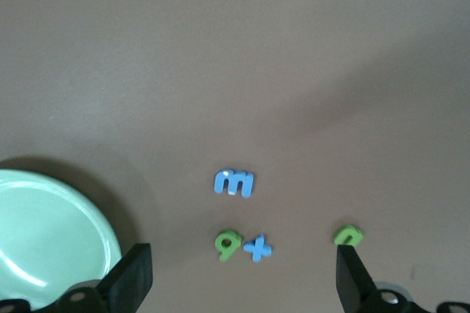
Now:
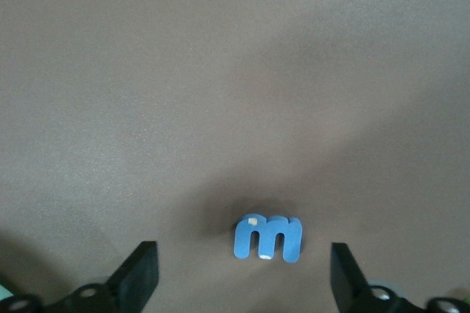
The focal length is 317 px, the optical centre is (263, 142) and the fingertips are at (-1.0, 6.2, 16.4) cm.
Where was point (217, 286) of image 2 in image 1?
[203, 207]
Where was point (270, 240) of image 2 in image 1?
[234, 184]
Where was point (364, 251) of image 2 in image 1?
[289, 194]
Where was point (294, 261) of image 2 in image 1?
[247, 196]
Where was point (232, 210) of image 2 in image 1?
[214, 166]
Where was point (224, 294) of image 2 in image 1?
[207, 212]
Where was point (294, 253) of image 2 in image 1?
[248, 192]
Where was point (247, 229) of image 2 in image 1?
[222, 177]
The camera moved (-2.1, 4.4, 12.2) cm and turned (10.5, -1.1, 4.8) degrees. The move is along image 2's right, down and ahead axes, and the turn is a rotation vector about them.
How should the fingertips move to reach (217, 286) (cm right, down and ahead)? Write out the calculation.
Match in image 1: (203, 207)
Lens distortion: small, but the point shifts too little to triangulate reliably
Depth: about 18.5 cm
Right of the camera = (x - centre x) * depth / focal length = (217 - 263) * 18.5 / 317 = -2.7 cm
Down from the camera = (y - centre y) * depth / focal length = (286 - 142) * 18.5 / 317 = 8.4 cm
From the fingertips = (right, down, depth) - fingertips = (-2.7, 8.4, 18.5) - (-1.0, 6.2, 16.4) = (-1.7, 2.2, 2.1) cm
Between the fingers? no
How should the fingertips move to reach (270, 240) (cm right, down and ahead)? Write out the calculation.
Match in image 1: (234, 184)
Lens distortion: small
Without the rotation = (234, 184) rotated by (-10.5, 1.1, -4.8) degrees = (245, 247)
Disparity in x = 245 - 270 = -25 px
Pixels from centre = 245 - 263 = -18 px
Depth = (focal length * move right - pixels from centre * move ahead) / disparity = (317 * (-2.1) - (-18) * 12.2) / (-25) = (-665.7 - (-219.6)) / (-25) = -446.1 / (-25) = 17.8 cm
Right of the camera = (x - centre x) * depth / focal length = (270 - 263) * 17.8 / 317 = 0.4 cm
Down from the camera = (y - centre y) * depth / focal length = (240 - 142) * 17.8 / 317 = 5.5 cm
From the fingertips = (right, down, depth) - fingertips = (0.4, 5.5, 17.8) - (-1.0, 6.2, 16.4) = (1.4, -0.7, 1.4) cm
Between the fingers? maybe
